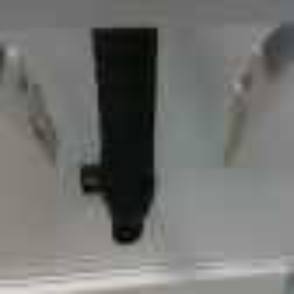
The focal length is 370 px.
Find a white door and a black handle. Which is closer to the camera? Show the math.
White door: pixel (201, 236), depth ≈ 34.3 cm
Black handle: pixel (127, 131), depth ≈ 19.7 cm
Comparison: 19.7 < 34.3
Closer: black handle
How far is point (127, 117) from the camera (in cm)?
19.3
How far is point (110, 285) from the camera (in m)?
0.349
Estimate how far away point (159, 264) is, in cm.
35.5
